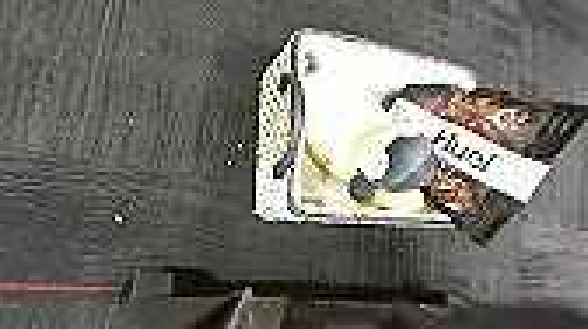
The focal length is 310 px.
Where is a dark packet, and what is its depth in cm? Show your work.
Pixel: (526, 127)
Edges: (411, 87), (539, 180)
Size in the image = √((539 − 411)² + (180 − 87)²) = 158 px
Physical size ≈ 26.9 cm
Depth = focal length × physical size / size in the image = 310 × 26.9 / 158 = 52.8 cm
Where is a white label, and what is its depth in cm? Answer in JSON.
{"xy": [495, 166], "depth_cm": 50.1}
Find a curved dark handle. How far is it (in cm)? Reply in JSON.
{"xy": [295, 113], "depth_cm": 39.6}
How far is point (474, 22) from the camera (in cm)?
87.6
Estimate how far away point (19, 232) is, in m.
0.450
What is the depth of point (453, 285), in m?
0.758
